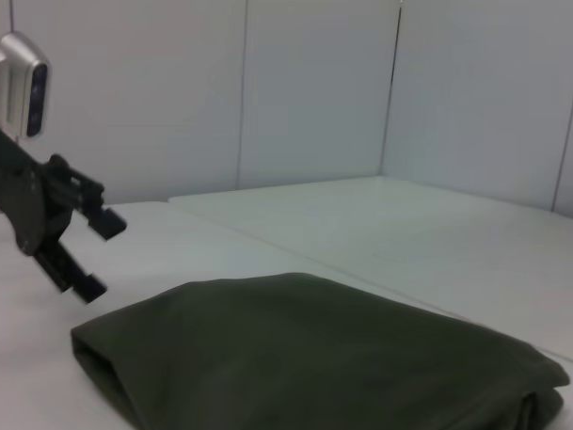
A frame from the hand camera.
**Quick one: depth of the spot at pixel 36,190?
1) 25.8 centimeters
2) 8.5 centimeters
3) 14.8 centimeters
4) 44.9 centimeters**
4

**If I'm looking through this camera, how far away is the spot at pixel 108,62?
1) 166.0 centimeters
2) 91.4 centimeters**
2

**For my depth test, please say which of the spot at pixel 293,149 and the spot at pixel 460,314 is the farther object.
1) the spot at pixel 293,149
2) the spot at pixel 460,314**
1

**Please identify which of the spot at pixel 340,168 and the spot at pixel 263,78 is nearest the camera.
1) the spot at pixel 340,168
2) the spot at pixel 263,78**
2

**Report the depth value at the spot at pixel 464,272.
1) 34.8 centimeters
2) 70.2 centimeters
3) 8.5 centimeters
4) 17.2 centimeters**
2

**Distance of the spot at pixel 340,168 relative to the spot at pixel 464,272?
1) 33.1 centimeters
2) 62.6 centimeters**
2

